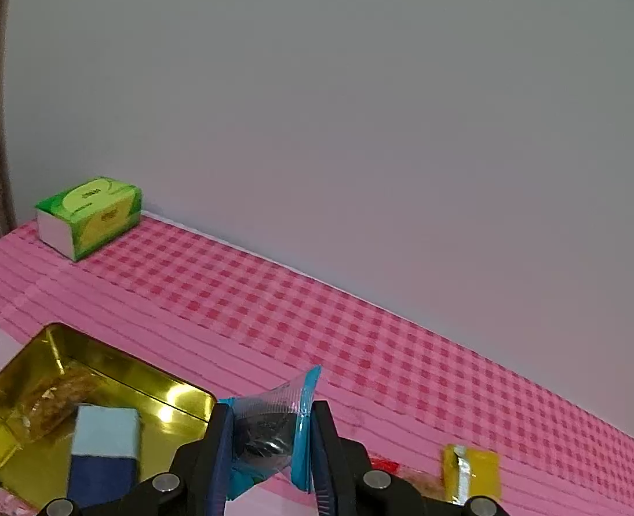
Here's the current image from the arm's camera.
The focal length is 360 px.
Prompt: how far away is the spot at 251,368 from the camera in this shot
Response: 33.6 centimetres

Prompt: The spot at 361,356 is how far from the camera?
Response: 39.6 centimetres

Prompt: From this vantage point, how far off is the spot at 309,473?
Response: 9.8 centimetres

